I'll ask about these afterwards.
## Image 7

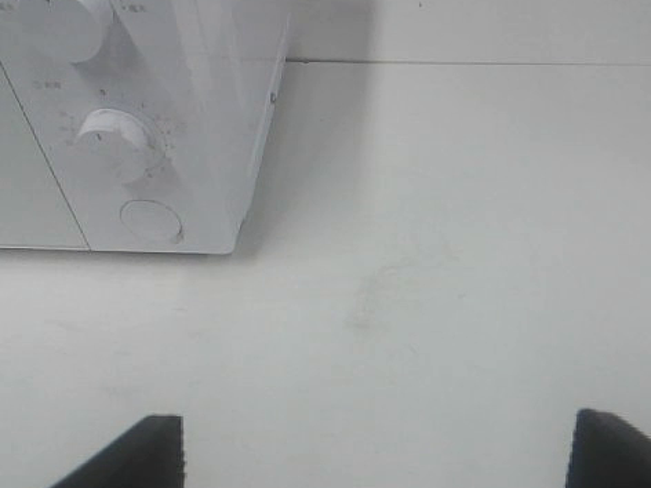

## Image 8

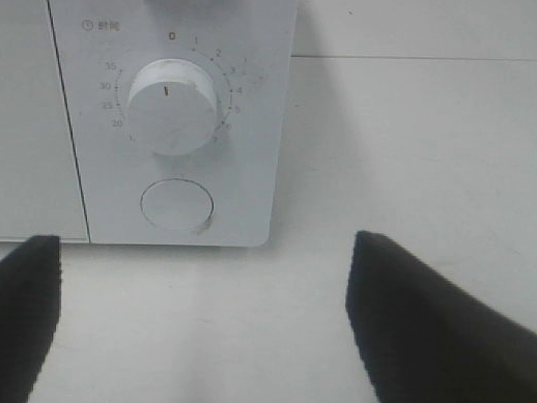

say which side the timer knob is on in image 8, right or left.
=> left
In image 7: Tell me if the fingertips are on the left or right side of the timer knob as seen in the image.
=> right
